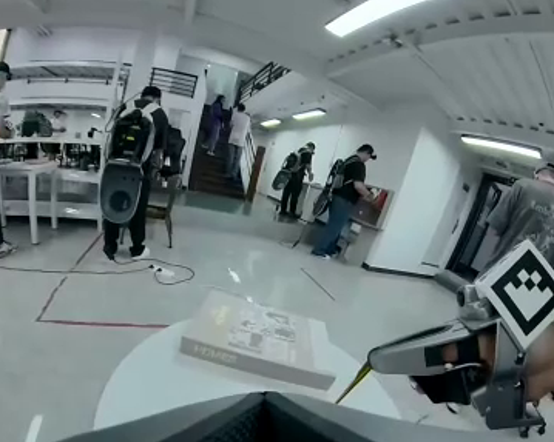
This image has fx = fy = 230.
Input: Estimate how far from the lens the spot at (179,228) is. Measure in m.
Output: about 3.076 m
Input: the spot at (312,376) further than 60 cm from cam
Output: no
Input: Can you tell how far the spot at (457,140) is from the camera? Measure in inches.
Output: about 144.0 in
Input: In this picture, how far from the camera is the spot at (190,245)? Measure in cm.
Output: about 256.4 cm
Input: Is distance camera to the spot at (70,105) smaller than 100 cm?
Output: no
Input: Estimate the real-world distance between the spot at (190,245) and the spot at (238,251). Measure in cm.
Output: about 58.3 cm
